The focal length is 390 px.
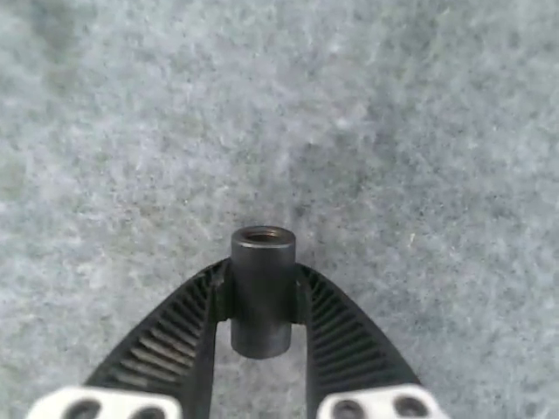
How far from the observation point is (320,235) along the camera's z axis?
13.1cm

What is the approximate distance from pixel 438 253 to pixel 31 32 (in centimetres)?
14.6

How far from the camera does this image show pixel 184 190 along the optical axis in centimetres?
12.6

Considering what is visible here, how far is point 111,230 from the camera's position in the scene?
0.413 feet

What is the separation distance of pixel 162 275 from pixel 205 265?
0.046ft

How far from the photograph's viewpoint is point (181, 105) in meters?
0.12

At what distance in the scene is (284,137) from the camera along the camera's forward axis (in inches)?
4.95

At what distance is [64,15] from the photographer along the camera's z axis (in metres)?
0.12

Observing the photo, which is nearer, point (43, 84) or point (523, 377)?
point (43, 84)

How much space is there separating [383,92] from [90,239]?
105 millimetres

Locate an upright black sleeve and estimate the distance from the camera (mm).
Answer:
[263,292], 112 mm

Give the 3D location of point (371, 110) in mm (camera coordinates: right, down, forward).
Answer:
(27, -32, 127)

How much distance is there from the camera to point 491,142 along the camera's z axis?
0.13 m

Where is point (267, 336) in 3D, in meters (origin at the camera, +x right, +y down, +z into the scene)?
(-0.006, 0.037, 0.115)

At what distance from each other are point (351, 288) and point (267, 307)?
0.04m

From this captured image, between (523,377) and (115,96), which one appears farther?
(523,377)

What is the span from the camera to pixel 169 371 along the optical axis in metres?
0.08
